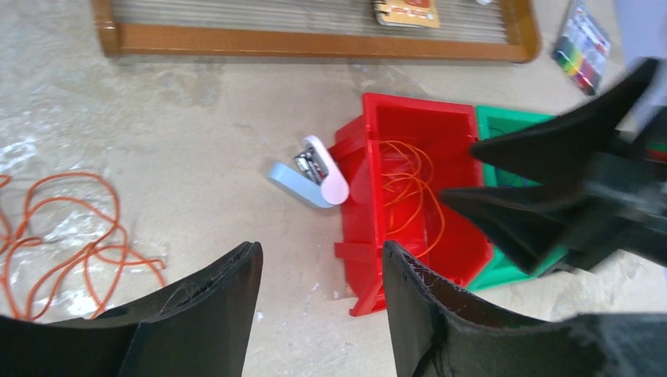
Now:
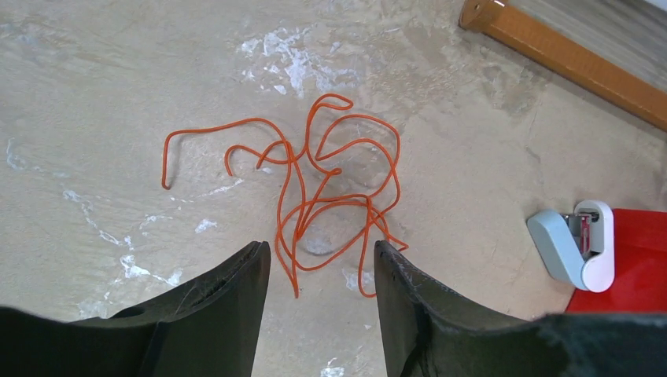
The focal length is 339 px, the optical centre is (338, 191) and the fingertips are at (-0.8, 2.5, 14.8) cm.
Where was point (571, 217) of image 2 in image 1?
[299, 158]
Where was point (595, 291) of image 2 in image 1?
[340, 203]
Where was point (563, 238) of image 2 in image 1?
[293, 178]
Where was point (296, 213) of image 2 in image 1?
[39, 291]
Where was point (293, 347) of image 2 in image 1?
out of view
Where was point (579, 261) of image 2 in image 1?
[316, 189]
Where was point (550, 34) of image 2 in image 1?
[186, 31]
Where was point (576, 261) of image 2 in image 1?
[313, 190]
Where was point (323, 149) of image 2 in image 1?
[31, 224]
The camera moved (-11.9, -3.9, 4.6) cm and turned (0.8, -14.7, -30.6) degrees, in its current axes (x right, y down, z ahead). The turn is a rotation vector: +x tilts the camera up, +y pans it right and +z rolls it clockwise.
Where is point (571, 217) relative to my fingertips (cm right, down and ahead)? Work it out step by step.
Same point in image 1: (299, 158)
Lens distortion: small
With the camera's turn undone = (299, 158) rotated by (-0.8, 14.7, 30.6) degrees = (404, 170)
Parallax in x = 404 - 571 = -167 px
Pixels from centre = 404 - 338 = 66 px
Depth = (focal length * move right - pixels from centre * move ahead) / parallax = (339 * (-11.9) - 66 * 4.6) / (-167) = (-4034.1 - 303.6) / (-167) = -4337.7 / (-167) = 26.0 cm
Right of the camera ~ 18.1 cm
Down from the camera ~ 2.0 cm
From the fingertips = (right, down, depth) - fingertips = (18.1, 2.0, 26.0) - (-0.8, 2.5, 14.8) = (18.9, -0.5, 11.2) cm
Between the fingers? no
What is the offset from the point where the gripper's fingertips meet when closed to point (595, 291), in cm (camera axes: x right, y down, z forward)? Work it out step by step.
Same point in image 1: (340, 203)
Lens distortion: small
With the camera's turn undone = (340, 203) rotated by (-0.8, 14.7, 30.6) degrees = (417, 231)
Parallax in x = 417 - 595 = -178 px
Pixels from centre = 417 - 338 = 79 px
Depth = (focal length * move right - pixels from centre * move ahead) / parallax = (339 * (-11.9) - 79 * 4.6) / (-178) = (-4034.1 - 363.4) / (-178) = -4397.5 / (-178) = 24.7 cm
Right of the camera ~ 18.9 cm
Down from the camera ~ 7.4 cm
From the fingertips = (right, down, depth) - fingertips = (18.9, 7.4, 24.7) - (-0.8, 2.5, 14.8) = (19.7, 4.9, 9.9) cm
Between the fingers? no
